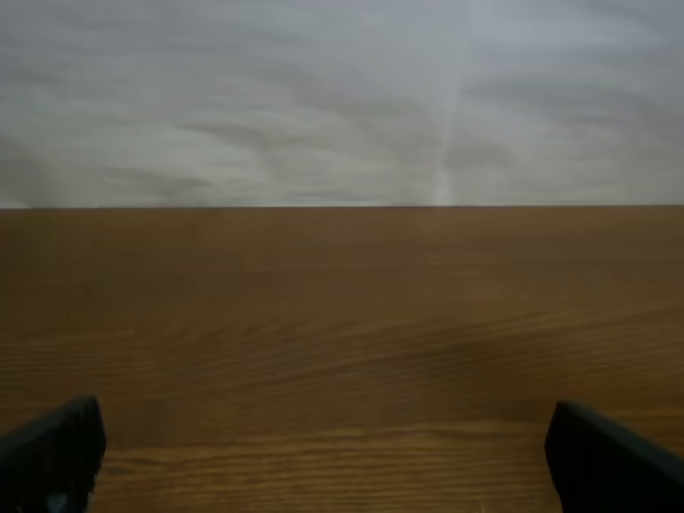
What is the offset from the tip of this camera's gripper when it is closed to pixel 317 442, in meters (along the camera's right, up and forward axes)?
(-0.012, -0.086, 0.206)

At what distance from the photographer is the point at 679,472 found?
0.226ft

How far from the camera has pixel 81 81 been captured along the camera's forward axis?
0.525 metres

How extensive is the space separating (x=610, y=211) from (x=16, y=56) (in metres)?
0.811

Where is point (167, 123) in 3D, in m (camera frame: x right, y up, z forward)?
(-0.218, 0.166, 0.566)

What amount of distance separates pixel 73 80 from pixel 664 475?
62.8 cm

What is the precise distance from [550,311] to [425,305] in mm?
122

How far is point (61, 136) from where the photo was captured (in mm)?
549

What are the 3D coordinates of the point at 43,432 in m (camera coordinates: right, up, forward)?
(-0.053, -0.031, 0.078)

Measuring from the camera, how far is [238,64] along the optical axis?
0.549 meters

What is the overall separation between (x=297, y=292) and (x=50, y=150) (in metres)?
0.372

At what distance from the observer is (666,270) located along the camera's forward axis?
552mm

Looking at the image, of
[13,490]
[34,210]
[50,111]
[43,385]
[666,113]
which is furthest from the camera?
[666,113]

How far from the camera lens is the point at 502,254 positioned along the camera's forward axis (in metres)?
0.562

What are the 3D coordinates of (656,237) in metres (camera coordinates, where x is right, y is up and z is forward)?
(0.420, 0.026, 0.635)

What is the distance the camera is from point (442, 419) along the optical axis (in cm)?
32.9

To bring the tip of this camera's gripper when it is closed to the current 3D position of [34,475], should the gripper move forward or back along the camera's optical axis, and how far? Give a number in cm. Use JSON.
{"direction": "back", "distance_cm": 2.0}

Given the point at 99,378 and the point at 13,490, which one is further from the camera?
the point at 99,378

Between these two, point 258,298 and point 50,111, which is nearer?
point 258,298

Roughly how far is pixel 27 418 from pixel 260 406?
6.15 inches

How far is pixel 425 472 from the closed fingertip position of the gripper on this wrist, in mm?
224

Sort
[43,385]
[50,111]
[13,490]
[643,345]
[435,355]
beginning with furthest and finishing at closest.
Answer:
[50,111] > [643,345] > [435,355] > [43,385] > [13,490]

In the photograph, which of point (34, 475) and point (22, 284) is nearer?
point (34, 475)

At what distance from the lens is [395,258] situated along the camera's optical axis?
53.3 cm

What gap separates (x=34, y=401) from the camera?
312 mm

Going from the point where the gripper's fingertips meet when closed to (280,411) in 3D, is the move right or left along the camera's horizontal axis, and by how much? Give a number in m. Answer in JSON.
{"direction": "left", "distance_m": 0.039}

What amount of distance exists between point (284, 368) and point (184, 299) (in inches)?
5.25
